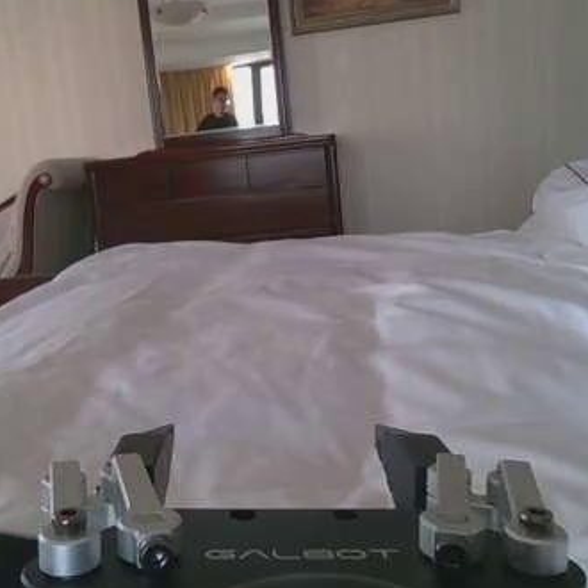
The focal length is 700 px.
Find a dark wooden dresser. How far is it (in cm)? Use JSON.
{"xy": [253, 189], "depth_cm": 315.6}
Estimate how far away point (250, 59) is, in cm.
345.6
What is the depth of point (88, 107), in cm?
367.2
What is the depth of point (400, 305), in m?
0.864
